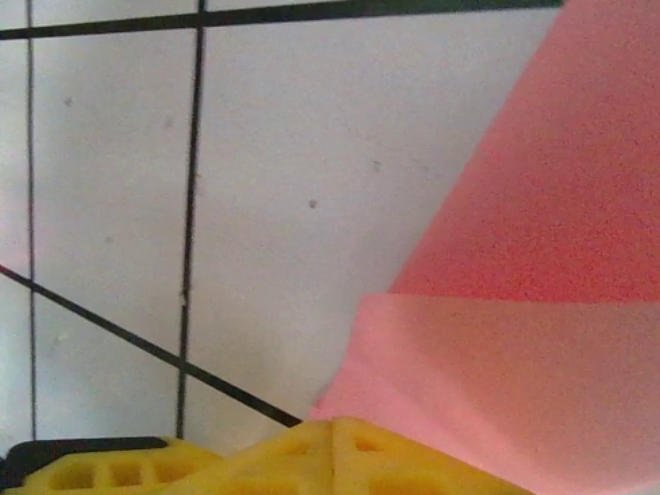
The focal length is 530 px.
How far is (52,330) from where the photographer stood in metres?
0.211

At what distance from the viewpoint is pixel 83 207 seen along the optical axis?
0.187 meters

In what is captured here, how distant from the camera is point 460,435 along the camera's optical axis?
0.106 m

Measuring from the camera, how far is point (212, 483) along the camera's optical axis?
6.8 cm

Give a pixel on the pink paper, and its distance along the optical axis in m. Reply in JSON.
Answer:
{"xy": [588, 274], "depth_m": 0.089}

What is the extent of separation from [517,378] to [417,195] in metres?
0.040

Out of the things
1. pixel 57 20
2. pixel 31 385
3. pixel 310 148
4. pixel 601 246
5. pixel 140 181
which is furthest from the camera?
pixel 31 385

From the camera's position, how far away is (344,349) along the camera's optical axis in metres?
0.124

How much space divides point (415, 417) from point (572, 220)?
51 mm

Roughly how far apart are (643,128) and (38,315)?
223 millimetres

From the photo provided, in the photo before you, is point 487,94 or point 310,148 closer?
point 487,94

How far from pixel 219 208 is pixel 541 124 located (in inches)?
3.38

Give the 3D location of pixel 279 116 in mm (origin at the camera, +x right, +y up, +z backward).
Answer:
(-12, 32, -129)

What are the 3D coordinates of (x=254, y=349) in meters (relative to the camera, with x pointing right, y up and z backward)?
(-0.020, -0.027, -0.142)

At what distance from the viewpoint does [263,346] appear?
14.0cm

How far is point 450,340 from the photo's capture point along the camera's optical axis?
10.5 cm

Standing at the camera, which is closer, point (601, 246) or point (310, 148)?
point (601, 246)

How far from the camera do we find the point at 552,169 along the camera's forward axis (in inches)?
3.61
